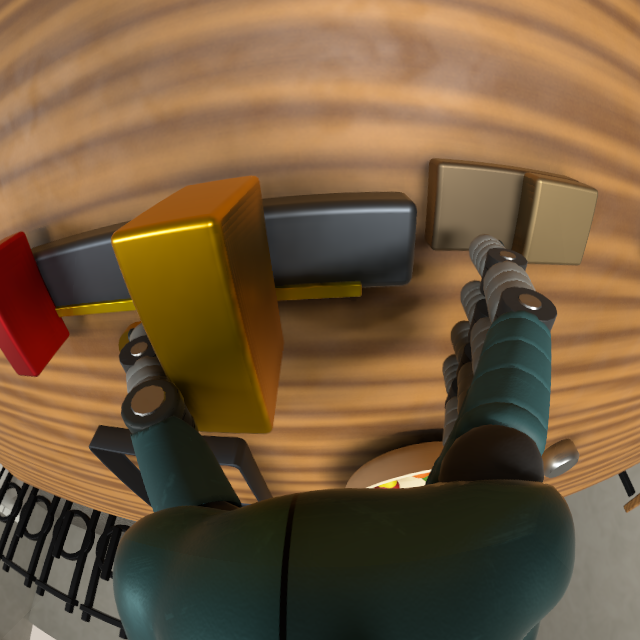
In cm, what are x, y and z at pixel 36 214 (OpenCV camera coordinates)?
(-20.8, -7.8, 15.6)

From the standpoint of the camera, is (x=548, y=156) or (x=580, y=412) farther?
(x=580, y=412)

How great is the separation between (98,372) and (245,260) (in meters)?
0.253

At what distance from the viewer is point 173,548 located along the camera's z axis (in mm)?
34

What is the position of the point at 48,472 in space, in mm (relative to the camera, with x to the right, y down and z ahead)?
(-610, 342, 460)

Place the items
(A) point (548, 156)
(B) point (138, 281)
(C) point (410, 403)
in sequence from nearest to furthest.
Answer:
1. (B) point (138, 281)
2. (A) point (548, 156)
3. (C) point (410, 403)

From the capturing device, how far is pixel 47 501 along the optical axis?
5.060 feet

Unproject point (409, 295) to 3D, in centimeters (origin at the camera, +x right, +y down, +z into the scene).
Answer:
(5.8, -1.6, 19.9)

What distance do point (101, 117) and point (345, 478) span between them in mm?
416

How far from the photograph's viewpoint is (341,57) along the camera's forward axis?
117 mm

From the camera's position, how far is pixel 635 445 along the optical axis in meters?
0.414

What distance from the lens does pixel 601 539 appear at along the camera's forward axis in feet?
6.422

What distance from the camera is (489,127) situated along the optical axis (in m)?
0.134

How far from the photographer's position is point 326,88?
12.7cm

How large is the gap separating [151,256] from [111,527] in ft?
8.065

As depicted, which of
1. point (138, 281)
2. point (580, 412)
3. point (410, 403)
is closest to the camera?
point (138, 281)

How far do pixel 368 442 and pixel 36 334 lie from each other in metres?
0.305

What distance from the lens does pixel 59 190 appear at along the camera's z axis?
0.487 ft

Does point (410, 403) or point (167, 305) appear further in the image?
point (410, 403)

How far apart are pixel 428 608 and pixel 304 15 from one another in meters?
0.196

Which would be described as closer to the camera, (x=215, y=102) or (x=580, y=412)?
(x=215, y=102)

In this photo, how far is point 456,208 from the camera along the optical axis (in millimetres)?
146

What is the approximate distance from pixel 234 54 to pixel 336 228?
108 millimetres
